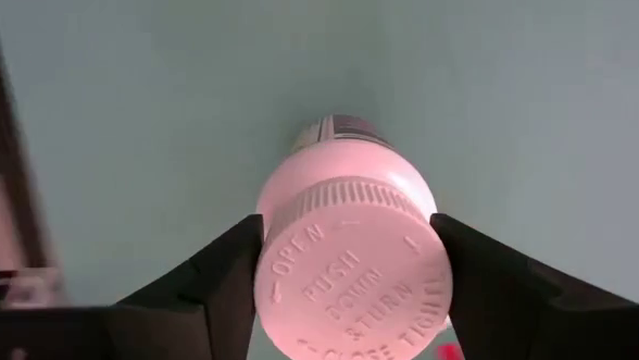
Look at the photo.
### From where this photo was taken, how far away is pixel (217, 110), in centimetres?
Estimated at 22 centimetres.

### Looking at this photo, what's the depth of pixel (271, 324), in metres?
About 0.09 metres from the camera.

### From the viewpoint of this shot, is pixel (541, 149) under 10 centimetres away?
no

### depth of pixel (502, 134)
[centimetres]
Depth: 22 centimetres.

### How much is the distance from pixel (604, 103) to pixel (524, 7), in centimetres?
Straight line: 8 centimetres.

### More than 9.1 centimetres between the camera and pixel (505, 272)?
no

